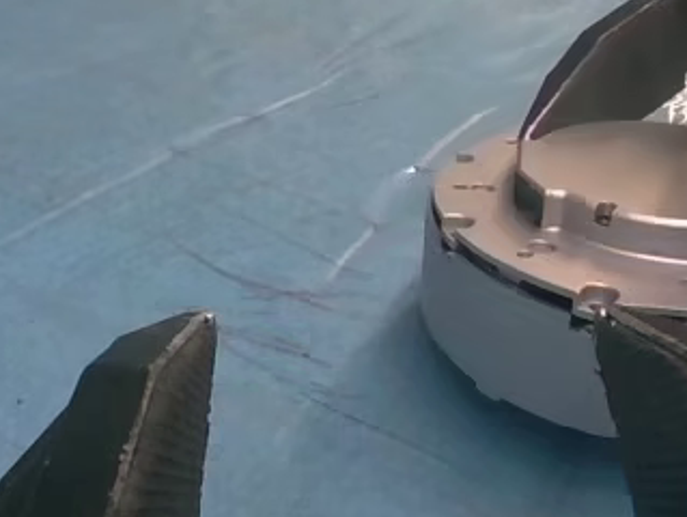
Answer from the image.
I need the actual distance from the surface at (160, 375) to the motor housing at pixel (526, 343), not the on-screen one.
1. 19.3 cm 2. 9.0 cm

2.

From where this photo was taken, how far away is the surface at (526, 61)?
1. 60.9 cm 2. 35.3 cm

2.

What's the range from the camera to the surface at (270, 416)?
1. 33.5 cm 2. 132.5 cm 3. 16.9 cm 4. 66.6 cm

3.

